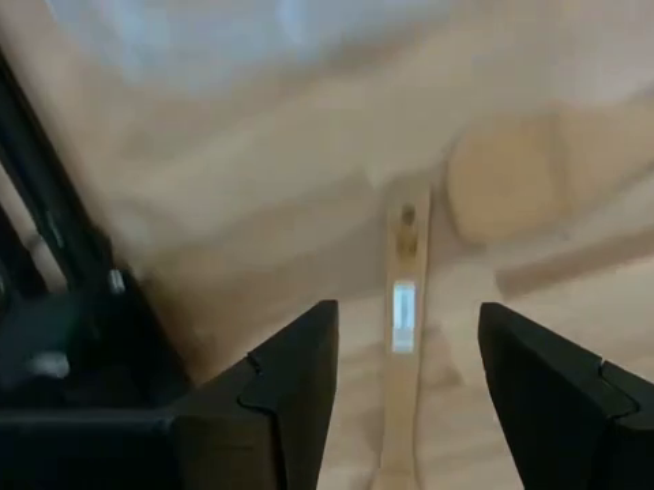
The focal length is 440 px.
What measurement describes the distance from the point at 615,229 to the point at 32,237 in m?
0.350

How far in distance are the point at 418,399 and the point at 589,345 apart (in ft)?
0.364

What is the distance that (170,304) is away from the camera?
294 millimetres

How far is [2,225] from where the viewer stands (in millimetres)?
289

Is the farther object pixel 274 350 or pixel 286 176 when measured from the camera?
pixel 286 176

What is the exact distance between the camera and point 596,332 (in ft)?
0.829

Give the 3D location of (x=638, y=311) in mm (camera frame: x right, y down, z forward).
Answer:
(186, 39, 246)

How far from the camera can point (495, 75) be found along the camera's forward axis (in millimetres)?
231

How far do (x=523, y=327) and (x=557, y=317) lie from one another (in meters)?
0.199

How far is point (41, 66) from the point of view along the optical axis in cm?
27.3

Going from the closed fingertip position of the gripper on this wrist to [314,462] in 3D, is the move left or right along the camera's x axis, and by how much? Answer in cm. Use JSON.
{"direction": "left", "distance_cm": 2.2}

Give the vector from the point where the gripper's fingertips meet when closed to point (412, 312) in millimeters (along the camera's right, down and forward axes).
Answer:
(33, 21, 159)

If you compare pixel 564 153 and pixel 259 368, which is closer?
pixel 259 368

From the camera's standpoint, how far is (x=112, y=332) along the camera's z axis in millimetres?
265

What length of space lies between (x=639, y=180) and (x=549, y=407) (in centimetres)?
22.3

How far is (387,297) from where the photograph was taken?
0.880 feet

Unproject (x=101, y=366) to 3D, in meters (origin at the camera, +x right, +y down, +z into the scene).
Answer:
(-0.126, 0.069, 0.258)

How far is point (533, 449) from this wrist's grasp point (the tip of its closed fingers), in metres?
0.041

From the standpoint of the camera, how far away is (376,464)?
298 millimetres

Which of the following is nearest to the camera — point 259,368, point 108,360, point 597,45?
point 259,368

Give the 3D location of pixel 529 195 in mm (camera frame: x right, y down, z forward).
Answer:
(115, -28, 241)

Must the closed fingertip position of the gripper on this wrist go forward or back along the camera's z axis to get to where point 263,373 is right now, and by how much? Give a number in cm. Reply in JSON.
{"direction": "back", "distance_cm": 3.9}

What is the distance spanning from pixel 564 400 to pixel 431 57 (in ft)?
0.699

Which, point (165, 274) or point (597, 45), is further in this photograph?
point (165, 274)

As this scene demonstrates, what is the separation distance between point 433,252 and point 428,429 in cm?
12.1

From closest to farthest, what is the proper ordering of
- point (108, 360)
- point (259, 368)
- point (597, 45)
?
point (259, 368)
point (597, 45)
point (108, 360)

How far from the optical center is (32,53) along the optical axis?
0.892 ft
